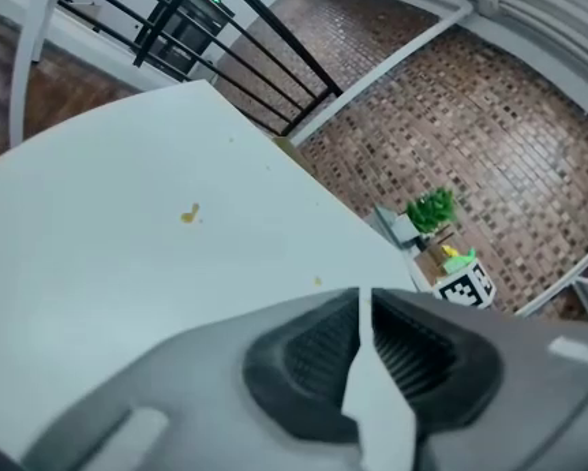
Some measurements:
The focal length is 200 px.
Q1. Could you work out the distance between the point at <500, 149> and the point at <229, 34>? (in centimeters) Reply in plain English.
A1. Estimated: 639.1 cm.

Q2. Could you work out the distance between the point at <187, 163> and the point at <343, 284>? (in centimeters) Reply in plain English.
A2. Estimated: 29.9 cm.

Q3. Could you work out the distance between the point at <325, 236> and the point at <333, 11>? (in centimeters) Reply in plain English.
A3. Estimated: 349.6 cm.

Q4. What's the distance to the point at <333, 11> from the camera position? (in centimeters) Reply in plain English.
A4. Close to 184.4 cm.

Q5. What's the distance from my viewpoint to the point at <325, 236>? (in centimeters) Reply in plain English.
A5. Estimated at 40.5 cm.

